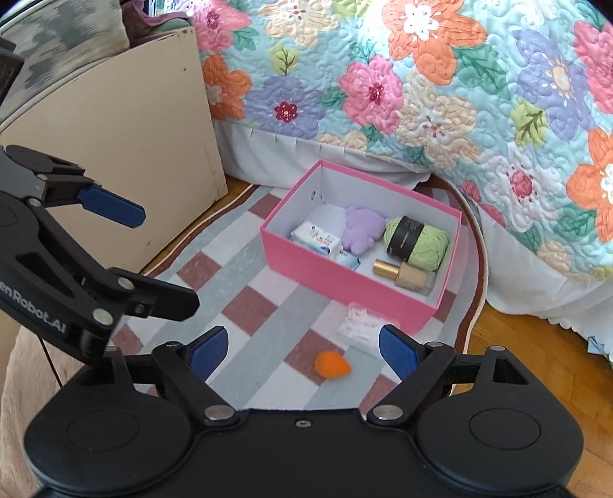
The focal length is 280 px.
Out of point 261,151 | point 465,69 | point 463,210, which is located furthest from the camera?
point 261,151

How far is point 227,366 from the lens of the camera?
406mm

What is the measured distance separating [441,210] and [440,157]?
92 mm

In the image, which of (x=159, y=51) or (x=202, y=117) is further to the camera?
(x=202, y=117)

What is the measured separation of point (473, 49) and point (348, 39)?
256 mm

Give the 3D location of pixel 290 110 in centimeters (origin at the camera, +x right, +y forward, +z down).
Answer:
(-2.5, 50.6, -30.8)

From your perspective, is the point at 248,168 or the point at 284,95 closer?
the point at 284,95

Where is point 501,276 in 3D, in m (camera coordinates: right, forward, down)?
(0.347, 0.410, 0.020)

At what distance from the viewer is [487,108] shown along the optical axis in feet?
0.91

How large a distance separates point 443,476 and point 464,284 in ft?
1.68

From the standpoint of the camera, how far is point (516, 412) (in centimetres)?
4.5

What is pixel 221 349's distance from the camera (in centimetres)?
11.7

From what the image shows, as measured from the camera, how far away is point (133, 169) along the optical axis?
0.39m

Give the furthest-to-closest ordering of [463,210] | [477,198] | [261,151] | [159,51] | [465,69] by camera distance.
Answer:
[261,151], [463,210], [477,198], [159,51], [465,69]

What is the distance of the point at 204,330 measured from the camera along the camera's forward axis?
0.44m

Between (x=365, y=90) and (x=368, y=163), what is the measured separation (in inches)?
6.06

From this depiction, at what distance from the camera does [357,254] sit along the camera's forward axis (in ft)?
1.68

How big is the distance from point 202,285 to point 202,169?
0.23m

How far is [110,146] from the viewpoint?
33.5cm

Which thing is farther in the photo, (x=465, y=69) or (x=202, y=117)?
(x=202, y=117)

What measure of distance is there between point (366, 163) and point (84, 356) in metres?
0.57

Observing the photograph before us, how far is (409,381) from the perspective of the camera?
0.07m

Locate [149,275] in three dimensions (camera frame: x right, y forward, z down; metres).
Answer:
(-0.301, 0.504, 0.019)
